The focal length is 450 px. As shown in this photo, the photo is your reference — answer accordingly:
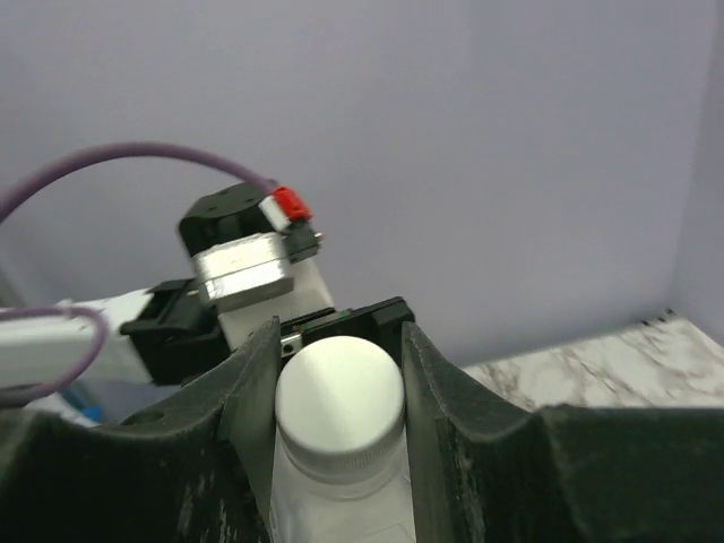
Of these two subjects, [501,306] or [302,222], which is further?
[501,306]

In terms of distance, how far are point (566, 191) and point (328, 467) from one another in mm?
660

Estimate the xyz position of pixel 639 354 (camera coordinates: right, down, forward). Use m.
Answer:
(0.450, 0.131, 0.720)

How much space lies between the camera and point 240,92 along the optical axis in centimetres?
54.6

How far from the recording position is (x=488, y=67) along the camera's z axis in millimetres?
569

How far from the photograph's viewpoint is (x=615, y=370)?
70.2 cm

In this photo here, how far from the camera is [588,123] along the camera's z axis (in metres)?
0.62

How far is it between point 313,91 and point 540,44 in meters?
0.30

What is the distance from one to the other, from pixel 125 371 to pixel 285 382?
0.26 m

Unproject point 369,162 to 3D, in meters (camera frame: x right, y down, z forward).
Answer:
(0.005, -0.155, 0.610)

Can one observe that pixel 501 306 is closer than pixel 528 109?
No

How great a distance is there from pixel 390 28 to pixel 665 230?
0.56m

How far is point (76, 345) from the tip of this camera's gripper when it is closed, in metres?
0.27

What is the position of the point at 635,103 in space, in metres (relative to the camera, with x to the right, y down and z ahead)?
(0.380, -0.241, 0.618)

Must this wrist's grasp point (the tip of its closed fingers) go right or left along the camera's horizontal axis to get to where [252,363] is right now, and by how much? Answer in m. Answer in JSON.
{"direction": "left", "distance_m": 0.021}

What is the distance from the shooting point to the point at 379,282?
70.7 centimetres

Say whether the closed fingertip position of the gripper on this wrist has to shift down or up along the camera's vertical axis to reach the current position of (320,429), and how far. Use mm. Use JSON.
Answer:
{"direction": "down", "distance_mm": 22}

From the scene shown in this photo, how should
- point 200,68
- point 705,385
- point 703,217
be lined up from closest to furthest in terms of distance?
point 200,68, point 705,385, point 703,217

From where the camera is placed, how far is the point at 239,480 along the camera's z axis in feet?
0.25

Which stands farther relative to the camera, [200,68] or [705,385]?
[705,385]

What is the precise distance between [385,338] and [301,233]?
0.07 m

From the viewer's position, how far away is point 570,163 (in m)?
0.65

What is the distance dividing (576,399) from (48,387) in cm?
66.6

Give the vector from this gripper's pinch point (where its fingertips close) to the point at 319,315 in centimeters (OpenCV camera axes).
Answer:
(-1.8, 0.2, 8.4)

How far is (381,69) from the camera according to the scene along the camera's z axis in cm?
55.5

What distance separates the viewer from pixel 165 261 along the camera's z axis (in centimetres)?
64.3

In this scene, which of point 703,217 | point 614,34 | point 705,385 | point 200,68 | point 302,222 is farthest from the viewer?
point 703,217
